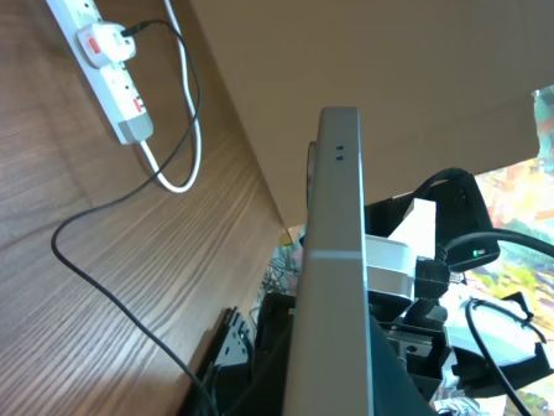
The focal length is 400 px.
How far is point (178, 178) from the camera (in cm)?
64.4
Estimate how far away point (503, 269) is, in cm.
278.8
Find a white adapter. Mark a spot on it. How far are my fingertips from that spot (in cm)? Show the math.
Where the fingertips would meet: pixel (333, 336), depth ≈ 9.5 cm
White adapter: pixel (102, 52), depth ≈ 47.8 cm
Forward = object depth - fingertip depth = 47.8 - 9.5 = 38.3 cm
Right of the fingertips ≈ -28.2 cm
Down from the fingertips ≈ -20.4 cm
Total distance = √(forward² + right² + down²) = √(38.3² + (-28.2)² + (-20.4)²) = 51.8 cm
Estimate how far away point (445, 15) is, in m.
0.835
